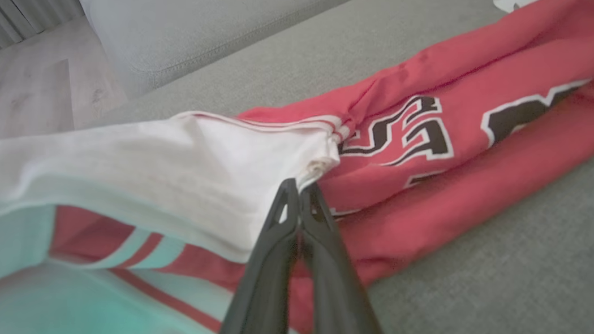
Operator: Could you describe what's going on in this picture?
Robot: A dark gripper is pinching a piece of red and white fabric that looks like a sports jersey with black and white lettering. The fabric lies rumpled on a grey upholstered surface that looks like a sofa. A bit of pale wood-look floor shows in the top left corner.
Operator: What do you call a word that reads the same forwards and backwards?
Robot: A palindrome
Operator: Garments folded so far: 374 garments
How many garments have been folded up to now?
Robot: So far, 374 garments have been folded.
Operator: Is the camera closer to the point seen at (503, 64) than to point (387, 155)?
Robot: no
Operator: Depth-wise, point (309, 82) or point (229, 126): which comes first?
Robot: point (229, 126)
Operator: does point (382, 254) exceed 0.06 meters in distance from the camera
Robot: yes
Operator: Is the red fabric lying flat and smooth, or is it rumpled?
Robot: Rumpled and bunched up
